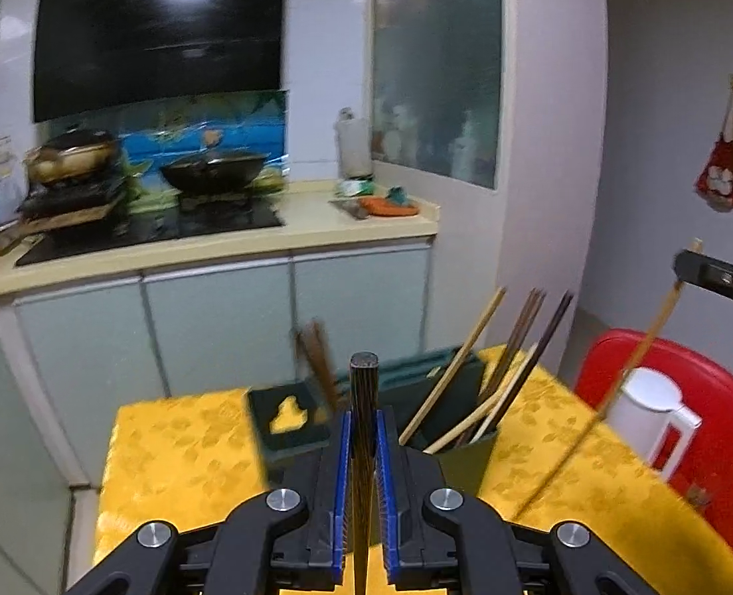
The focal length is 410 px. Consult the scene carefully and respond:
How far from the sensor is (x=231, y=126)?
4.211ft

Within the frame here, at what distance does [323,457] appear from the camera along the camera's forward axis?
93 millimetres

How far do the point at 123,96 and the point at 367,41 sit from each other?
0.879 meters

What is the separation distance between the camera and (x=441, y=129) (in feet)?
3.317

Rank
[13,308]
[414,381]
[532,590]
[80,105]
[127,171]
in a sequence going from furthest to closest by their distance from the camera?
[127,171]
[80,105]
[13,308]
[414,381]
[532,590]

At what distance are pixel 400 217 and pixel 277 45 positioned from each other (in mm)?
705

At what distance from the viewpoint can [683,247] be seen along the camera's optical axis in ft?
5.128

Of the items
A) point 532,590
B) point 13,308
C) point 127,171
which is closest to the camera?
point 532,590

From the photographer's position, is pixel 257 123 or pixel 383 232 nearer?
pixel 383 232

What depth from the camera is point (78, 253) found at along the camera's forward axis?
0.815 metres

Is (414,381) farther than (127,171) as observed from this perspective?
No

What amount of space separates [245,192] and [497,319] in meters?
0.796

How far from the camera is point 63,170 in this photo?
0.815 m

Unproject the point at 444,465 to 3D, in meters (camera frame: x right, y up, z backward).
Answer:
(0.067, -0.142, -0.322)

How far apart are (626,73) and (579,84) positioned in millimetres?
1467

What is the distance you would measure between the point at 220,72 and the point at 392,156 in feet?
2.064

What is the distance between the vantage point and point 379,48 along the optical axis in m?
1.265

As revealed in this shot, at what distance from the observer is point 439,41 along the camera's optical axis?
931 millimetres

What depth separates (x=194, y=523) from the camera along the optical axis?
34.7cm

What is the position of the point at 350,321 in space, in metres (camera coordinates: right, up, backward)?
(-0.042, -0.064, -1.103)

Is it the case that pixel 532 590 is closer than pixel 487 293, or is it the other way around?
pixel 532 590

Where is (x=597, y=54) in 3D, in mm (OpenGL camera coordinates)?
(558, 597, -743)

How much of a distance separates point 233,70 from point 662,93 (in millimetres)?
1963
